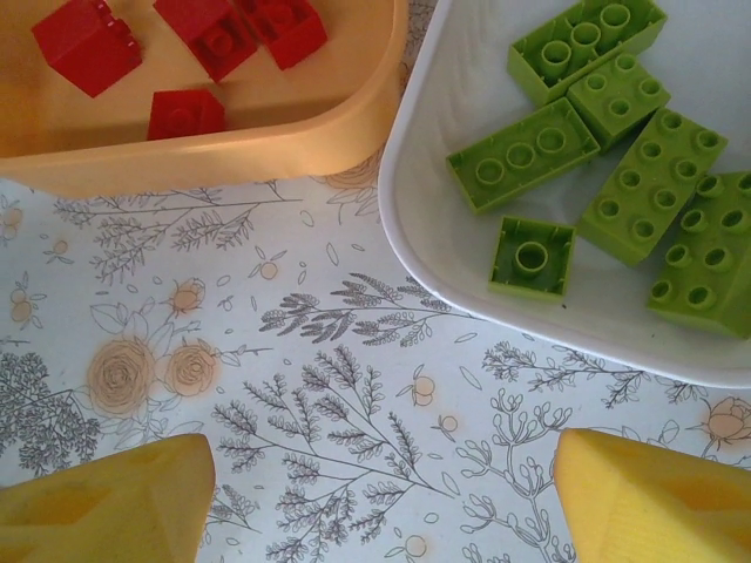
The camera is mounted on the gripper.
If the picture were rotated 270 degrees clockwise, would the oblong lime green plastic brick at (548,143) appear below or above the red plastic brick at (89,46)? Above
From the camera's view, is it false that the red plastic brick at (89,46) is to the left of the gripper? No
